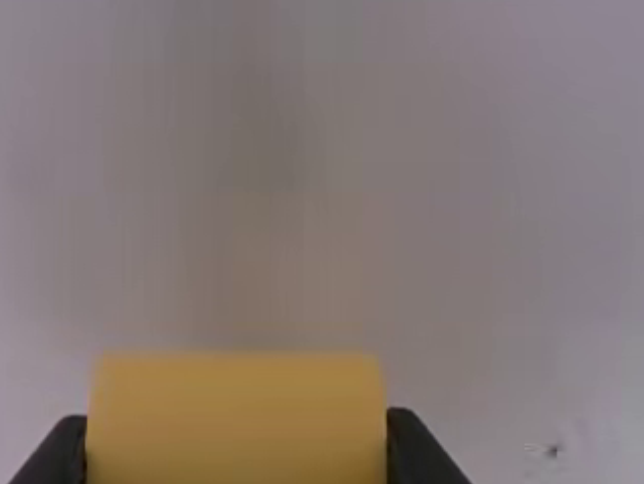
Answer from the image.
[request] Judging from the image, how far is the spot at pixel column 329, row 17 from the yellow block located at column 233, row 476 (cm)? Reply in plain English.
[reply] Looks like 6cm.
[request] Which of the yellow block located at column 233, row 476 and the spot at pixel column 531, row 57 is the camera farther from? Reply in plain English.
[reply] That would be the spot at pixel column 531, row 57.
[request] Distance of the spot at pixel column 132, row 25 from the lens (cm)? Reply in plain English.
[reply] Depth: 10cm.
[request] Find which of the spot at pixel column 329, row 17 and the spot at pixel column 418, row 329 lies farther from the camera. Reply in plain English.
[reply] The spot at pixel column 418, row 329, by depth.
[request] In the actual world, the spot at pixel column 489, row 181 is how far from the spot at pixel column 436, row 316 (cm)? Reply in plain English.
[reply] Roughly 2cm.
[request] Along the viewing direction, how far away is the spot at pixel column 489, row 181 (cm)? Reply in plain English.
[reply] It's roughly 11cm from the lens.
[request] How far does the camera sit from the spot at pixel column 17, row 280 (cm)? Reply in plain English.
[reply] Its depth is about 12cm.
